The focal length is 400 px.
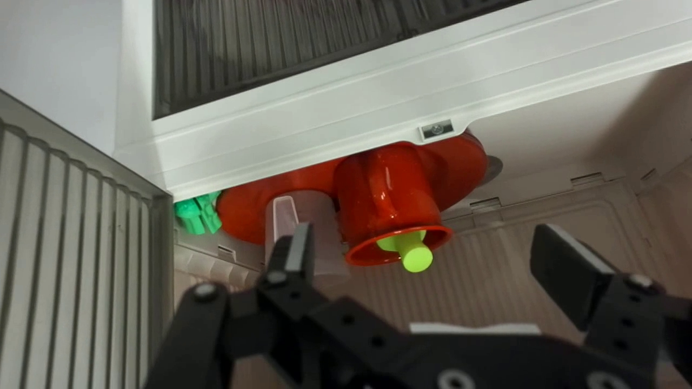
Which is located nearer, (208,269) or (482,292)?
(208,269)

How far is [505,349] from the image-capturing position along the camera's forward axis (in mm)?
91

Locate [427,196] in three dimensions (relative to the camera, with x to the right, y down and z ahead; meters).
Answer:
(0.063, 0.000, 0.312)

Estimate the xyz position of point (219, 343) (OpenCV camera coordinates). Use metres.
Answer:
(-0.029, 0.033, 0.089)

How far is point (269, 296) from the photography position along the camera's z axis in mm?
106

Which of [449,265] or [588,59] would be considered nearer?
[588,59]

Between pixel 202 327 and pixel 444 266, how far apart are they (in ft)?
1.403

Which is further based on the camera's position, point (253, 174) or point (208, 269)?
point (208, 269)

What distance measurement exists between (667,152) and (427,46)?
0.293 m

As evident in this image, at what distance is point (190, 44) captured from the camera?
1.098ft

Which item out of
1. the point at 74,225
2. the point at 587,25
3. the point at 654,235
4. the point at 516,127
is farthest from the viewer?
the point at 654,235

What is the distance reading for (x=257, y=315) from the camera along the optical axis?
0.109m

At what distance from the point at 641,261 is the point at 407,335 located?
47.5 centimetres

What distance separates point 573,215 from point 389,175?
0.288 meters

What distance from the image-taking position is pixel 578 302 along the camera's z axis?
0.132 m

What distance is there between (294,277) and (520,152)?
1.174 ft

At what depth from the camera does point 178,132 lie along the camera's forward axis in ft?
0.951

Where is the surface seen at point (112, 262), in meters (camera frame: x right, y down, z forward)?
(-0.129, 0.037, 0.219)

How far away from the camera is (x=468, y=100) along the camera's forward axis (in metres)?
0.243

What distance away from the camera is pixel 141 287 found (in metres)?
0.237

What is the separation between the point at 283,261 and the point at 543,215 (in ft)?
1.426

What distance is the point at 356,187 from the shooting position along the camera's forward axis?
318mm

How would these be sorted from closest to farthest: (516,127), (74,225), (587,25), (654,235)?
(74,225) → (587,25) → (516,127) → (654,235)
